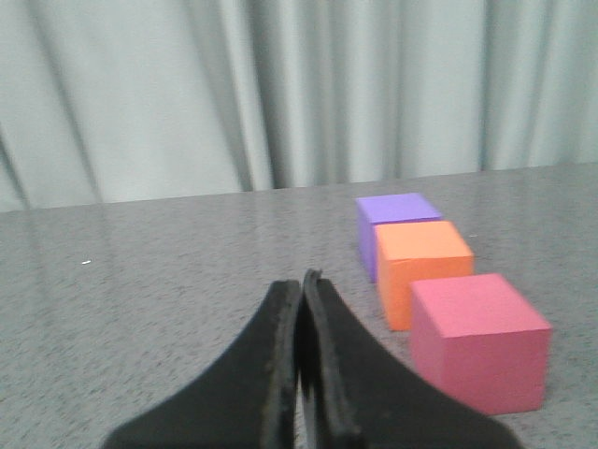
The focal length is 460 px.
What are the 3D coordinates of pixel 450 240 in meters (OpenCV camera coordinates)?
(0.113, 0.028, 0.344)

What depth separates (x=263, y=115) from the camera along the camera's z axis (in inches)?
25.54

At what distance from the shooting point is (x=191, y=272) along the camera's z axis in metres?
0.45

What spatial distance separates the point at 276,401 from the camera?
0.220 feet

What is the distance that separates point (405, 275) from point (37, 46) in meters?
0.52

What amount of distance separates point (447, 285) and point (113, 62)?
49.9cm

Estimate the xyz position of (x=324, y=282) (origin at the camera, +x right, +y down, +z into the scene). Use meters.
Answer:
(0.006, 0.020, 0.116)

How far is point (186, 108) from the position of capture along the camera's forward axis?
0.60 meters

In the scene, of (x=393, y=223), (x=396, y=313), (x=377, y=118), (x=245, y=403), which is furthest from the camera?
(x=377, y=118)

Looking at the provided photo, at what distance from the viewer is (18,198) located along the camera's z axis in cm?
62.6

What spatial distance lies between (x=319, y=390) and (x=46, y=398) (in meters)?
0.29

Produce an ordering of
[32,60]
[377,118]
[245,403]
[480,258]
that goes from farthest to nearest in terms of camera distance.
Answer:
[377,118] > [32,60] > [480,258] > [245,403]

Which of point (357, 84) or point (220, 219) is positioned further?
point (357, 84)

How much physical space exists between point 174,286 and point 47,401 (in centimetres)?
14.3

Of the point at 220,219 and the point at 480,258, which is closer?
the point at 480,258

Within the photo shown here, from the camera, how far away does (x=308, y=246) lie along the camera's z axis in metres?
0.48

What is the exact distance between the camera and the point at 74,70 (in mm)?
589

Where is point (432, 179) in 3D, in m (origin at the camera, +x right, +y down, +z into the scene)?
(0.189, -0.035, 0.656)

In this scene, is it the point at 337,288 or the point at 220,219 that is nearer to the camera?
the point at 337,288

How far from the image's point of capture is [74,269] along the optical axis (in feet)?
1.53

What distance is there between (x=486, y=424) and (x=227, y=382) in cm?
3.7

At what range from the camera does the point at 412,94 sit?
0.66 meters

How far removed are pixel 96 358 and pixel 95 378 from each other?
2.2 centimetres
